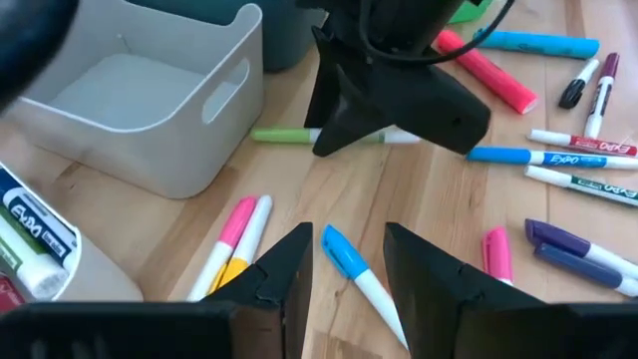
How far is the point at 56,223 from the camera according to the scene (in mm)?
194

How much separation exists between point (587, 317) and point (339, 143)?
0.670 ft

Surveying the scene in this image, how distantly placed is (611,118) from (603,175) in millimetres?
74

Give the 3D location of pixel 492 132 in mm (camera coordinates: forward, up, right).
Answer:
(277, 44, 148)

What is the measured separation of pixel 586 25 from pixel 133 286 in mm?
521

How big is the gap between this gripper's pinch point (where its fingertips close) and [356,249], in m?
0.11

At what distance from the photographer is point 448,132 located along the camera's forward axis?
0.18 meters

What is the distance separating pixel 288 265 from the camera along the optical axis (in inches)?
2.89

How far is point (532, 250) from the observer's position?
218 mm

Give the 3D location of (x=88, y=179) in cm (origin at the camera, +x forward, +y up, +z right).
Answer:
(24.6, 0.3, -17.9)

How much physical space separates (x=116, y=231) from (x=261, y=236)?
0.333 ft

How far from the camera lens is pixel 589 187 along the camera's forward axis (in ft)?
0.78

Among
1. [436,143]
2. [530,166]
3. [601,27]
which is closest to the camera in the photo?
[436,143]

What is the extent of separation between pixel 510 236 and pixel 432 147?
90 millimetres

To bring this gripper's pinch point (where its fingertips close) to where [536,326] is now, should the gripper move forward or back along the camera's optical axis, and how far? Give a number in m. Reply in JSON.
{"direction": "back", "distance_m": 0.068}

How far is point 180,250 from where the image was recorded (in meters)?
0.22

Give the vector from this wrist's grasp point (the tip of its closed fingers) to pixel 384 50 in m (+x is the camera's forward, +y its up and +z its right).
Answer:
(0.060, 0.089, 0.023)

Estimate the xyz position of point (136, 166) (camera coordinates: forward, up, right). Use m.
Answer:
(0.200, 0.010, -0.115)

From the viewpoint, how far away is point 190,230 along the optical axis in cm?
22.3

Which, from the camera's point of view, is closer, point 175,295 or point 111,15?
point 175,295

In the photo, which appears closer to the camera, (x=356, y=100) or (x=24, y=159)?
(x=356, y=100)

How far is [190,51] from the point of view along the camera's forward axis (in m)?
0.29

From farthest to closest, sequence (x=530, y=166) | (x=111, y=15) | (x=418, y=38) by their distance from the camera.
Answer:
(x=111, y=15)
(x=530, y=166)
(x=418, y=38)

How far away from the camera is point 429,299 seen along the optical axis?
73 millimetres

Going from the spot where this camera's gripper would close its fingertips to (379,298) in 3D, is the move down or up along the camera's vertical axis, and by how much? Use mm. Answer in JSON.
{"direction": "down", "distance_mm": 49}

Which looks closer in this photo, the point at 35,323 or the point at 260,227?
the point at 35,323

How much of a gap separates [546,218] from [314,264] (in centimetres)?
17.1
